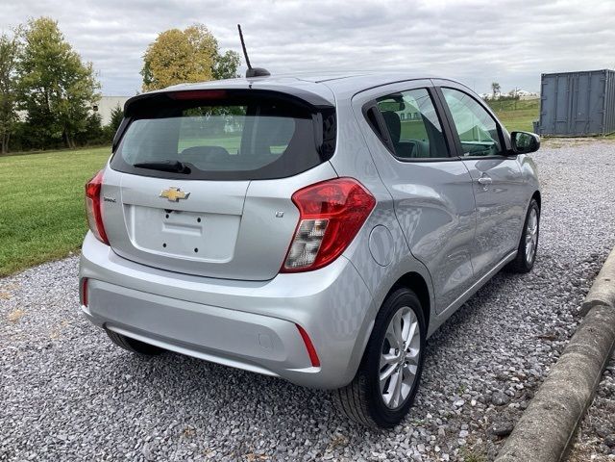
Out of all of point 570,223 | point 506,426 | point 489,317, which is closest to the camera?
point 506,426

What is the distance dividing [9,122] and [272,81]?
50.3 meters

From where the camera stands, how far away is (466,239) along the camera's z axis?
3379 millimetres

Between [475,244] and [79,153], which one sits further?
[79,153]

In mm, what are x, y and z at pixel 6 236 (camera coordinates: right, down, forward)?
(-4103, 72, 7492)

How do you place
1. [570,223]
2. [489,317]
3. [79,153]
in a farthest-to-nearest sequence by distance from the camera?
[79,153], [570,223], [489,317]

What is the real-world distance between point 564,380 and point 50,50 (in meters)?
54.0

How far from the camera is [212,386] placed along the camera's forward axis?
3.25 meters

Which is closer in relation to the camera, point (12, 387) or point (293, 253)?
point (293, 253)

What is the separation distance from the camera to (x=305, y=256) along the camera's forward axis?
7.59 ft

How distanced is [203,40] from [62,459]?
203 ft

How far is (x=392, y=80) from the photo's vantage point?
3143mm

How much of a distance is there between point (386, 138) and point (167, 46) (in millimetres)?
58455

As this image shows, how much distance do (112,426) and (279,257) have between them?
1.40 metres

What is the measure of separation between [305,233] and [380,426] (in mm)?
1071

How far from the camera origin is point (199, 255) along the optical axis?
2521 millimetres

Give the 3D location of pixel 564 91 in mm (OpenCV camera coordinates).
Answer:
(10747, -5805, 23000)

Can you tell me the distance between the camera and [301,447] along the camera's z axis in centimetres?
268

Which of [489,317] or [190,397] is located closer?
[190,397]

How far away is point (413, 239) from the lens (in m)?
2.72

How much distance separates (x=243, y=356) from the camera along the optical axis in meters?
2.42

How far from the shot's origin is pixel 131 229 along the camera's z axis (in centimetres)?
277

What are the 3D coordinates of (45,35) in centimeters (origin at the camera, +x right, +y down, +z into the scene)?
(-2328, -1738, 4891)
